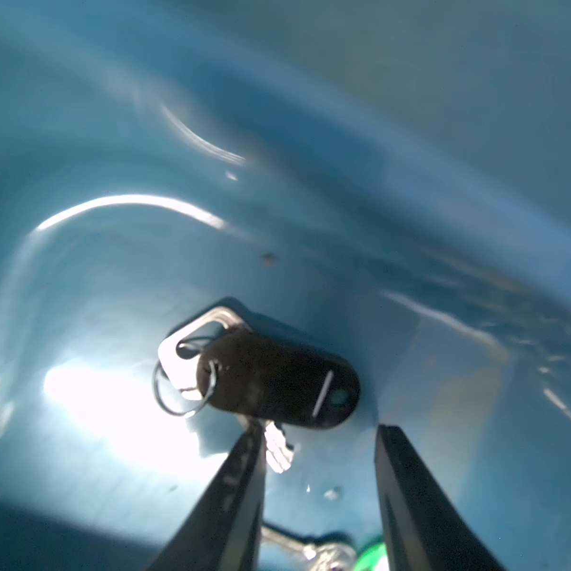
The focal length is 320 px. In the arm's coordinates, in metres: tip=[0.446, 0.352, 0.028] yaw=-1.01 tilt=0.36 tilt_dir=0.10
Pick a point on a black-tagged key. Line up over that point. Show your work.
Black-tagged key: at (278, 381)
Where the gripper would land: (323, 438)
Error right in the image ≈ -0.014 m
Error up in the image ≈ 0.022 m
Image right, in the arm's axes = (cos(yaw), sin(yaw)) = (cos(-1.01), sin(-1.01)) = (0.532, -0.847)
Image up, in the arm's axes = (-sin(yaw), cos(yaw)) = (0.847, 0.532)
Move = error right × image right + error up × image up = -0.014 × (0.532, -0.847) + 0.022 × (0.847, 0.532) = (0.011, 0.024) m
Target = tip + move = (0.446, 0.352) + (0.011, 0.024) = (0.457, 0.376) m
Length of the move = √(0.011² + 0.024²) = 0.026 m
Lined up before the move (within 0.02 m)? 0.026 ≥ 0.02, so no
